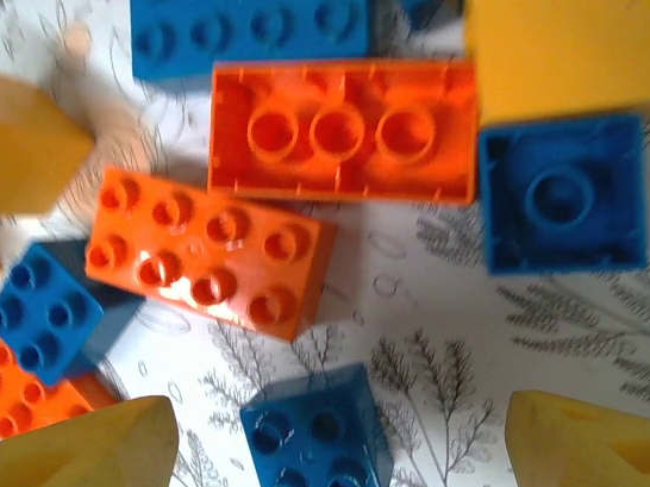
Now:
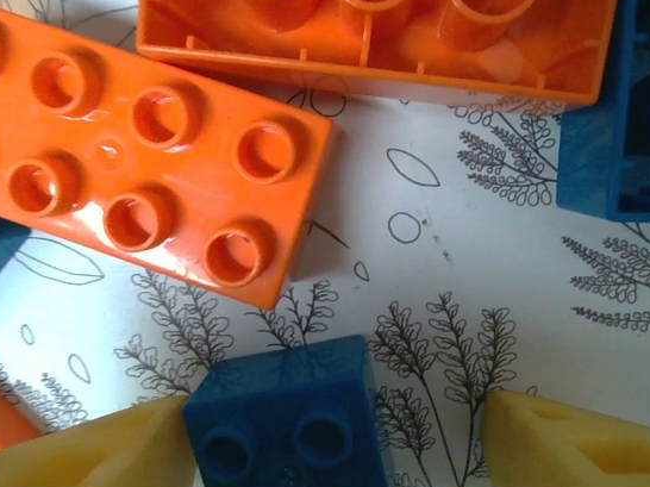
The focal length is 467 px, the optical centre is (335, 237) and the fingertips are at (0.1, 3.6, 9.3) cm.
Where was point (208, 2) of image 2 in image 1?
[246, 160]
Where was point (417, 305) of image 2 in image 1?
[398, 339]
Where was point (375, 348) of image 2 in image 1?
[372, 372]
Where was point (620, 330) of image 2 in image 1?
[549, 354]
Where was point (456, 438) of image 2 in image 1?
[437, 440]
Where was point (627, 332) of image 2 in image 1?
[555, 355]
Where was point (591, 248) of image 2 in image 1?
[518, 294]
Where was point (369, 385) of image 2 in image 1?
[369, 399]
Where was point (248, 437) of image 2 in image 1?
[278, 429]
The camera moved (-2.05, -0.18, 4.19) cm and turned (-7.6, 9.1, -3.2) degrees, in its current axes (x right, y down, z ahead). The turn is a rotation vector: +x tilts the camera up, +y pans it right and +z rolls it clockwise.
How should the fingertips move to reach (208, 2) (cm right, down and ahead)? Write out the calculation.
Same point in image 1: (246, 160)
Lens distortion: small
With the camera's turn undone = (246, 160) rotated by (7.6, -9.1, 3.2) degrees = (168, 82)
Shift in y = 82 - 2 = 80 px
Pixels from centre = 82 - 237 = -155 px
Depth = (focal length * move down - pixels from centre * move ahead) / shift = (467 * (-0.18) - (-155) * 4.19) / 80 = (-84.06 - (-649.45)) / 80 = 565.39 / 80 = 7.1 cm
Right of the camera = (x - centre x) * depth / focal length = (208 - 335) * 7.1 / 467 = -1.9 cm
Down from the camera = (y - centre y) * depth / focal length = (2 - 237) * 7.1 / 467 = -3.6 cm
Offset = (right, down, depth) - fingertips = (-1.9, -3.6, 7.1) - (0.1, 3.6, 9.3) = (-2.0, -7.2, -2.2) cm
Between the fingers? no
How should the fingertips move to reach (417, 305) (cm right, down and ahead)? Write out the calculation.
Same point in image 1: (398, 339)
Lens distortion: small
With the camera's turn undone = (398, 339) rotated by (7.6, -9.1, 3.2) degrees = (319, 276)
Shift in x = 319 - 417 = -98 px
Pixels from centre = 319 - 335 = -16 px
Depth = (focal length * move right - pixels from centre * move ahead) / shift = (467 * (-2.05) - (-16) * 4.19) / (-98) = (-957.35 - (-67.04)) / (-98) = -890.31 / (-98) = 9.1 cm
Right of the camera = (x - centre x) * depth / focal length = (417 - 335) * 9.1 / 467 = 1.6 cm
Down from the camera = (y - centre y) * depth / focal length = (305 - 237) * 9.1 / 467 = 1.3 cm
Offset = (right, down, depth) - fingertips = (1.6, 1.3, 9.1) - (0.1, 3.6, 9.3) = (1.5, -2.3, -0.2) cm
Between the fingers? no
